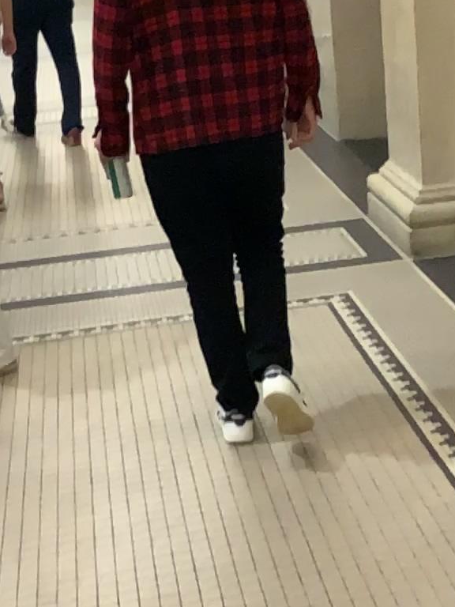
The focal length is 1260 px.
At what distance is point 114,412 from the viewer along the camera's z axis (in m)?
3.85

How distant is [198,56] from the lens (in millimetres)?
3079

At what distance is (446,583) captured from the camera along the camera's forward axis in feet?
8.98

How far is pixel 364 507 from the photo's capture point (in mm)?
3117

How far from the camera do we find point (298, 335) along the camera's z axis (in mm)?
4364

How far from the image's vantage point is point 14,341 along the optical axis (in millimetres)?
4475

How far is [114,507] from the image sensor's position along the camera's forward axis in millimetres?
3233
